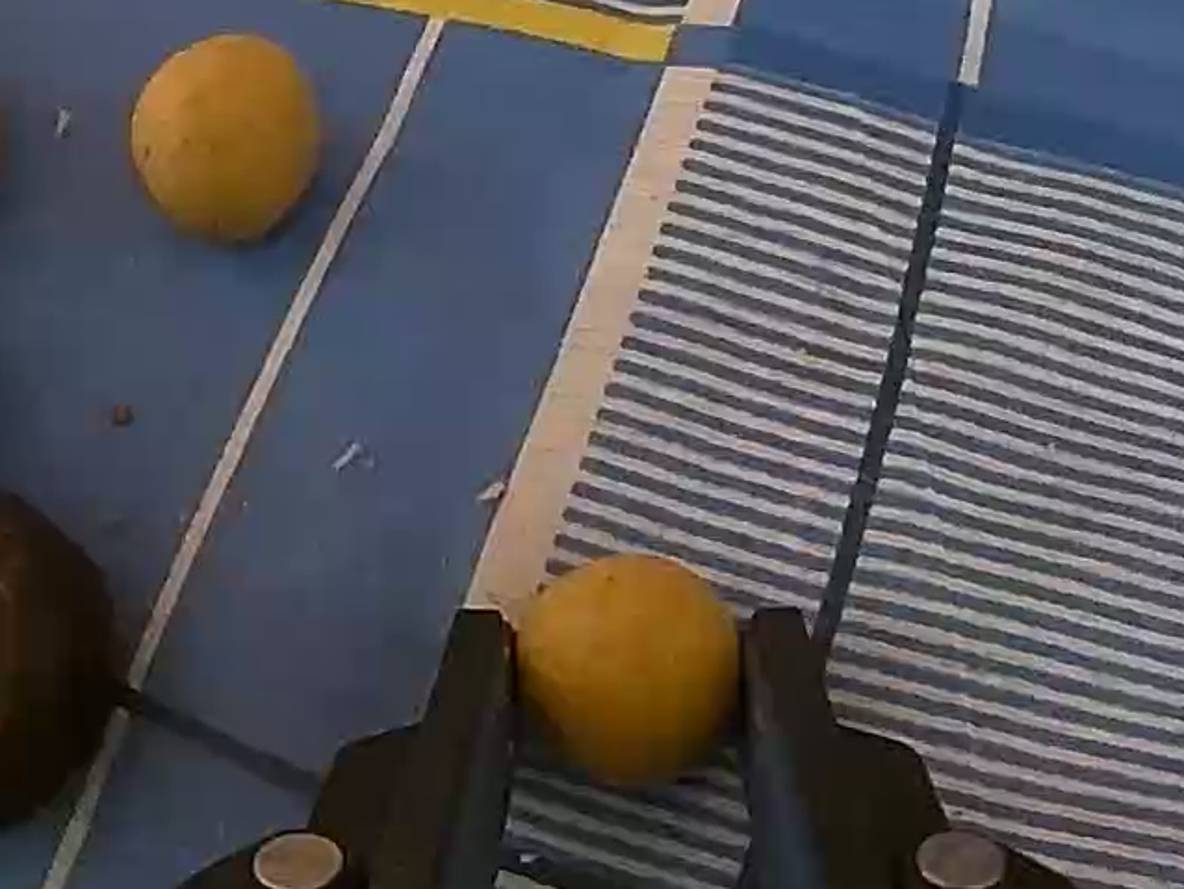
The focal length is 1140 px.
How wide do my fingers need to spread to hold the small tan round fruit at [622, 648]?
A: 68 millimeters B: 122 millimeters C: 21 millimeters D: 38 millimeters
C
